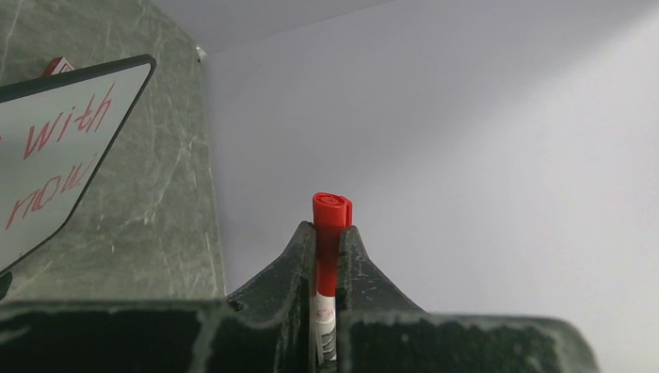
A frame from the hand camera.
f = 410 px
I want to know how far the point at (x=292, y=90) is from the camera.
82.7cm

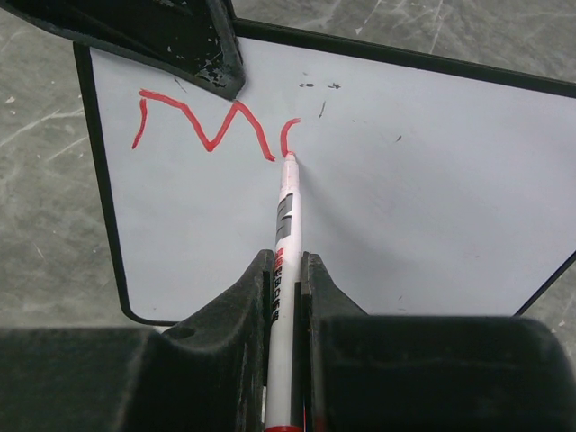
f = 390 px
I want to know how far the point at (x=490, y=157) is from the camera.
19.5cm

